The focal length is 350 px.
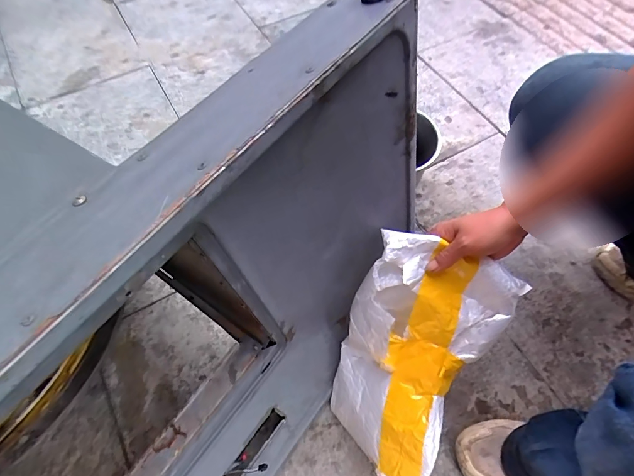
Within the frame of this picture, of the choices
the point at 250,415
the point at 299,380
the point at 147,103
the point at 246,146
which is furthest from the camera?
the point at 147,103

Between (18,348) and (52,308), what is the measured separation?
0.067ft

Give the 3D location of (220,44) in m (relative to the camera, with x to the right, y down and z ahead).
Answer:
(-0.281, -0.563, 1.054)

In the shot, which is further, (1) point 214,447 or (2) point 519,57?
(2) point 519,57

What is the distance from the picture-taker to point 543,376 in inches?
21.90

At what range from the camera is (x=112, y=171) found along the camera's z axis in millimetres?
222

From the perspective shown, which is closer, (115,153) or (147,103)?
(115,153)

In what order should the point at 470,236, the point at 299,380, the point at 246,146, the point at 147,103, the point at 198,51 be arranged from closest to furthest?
the point at 246,146
the point at 470,236
the point at 299,380
the point at 147,103
the point at 198,51

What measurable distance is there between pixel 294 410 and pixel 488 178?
59.0 cm

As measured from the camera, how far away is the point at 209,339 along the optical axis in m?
0.586

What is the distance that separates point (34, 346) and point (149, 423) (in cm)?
45.8

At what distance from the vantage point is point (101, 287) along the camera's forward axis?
0.561 ft

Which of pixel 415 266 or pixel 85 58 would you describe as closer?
pixel 415 266

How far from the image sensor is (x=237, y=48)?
1059mm

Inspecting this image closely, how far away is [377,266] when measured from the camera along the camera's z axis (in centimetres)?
42.0

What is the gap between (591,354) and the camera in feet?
1.877

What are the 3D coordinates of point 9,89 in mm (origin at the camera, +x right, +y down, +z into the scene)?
(-846, -405, 982)

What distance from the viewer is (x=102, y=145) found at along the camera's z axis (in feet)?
2.721

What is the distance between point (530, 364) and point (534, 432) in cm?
17.4

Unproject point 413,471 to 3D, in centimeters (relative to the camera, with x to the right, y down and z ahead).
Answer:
(11.6, 28.0, 41.4)

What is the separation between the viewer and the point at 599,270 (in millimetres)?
647

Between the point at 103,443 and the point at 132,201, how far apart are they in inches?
19.72

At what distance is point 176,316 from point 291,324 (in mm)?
271
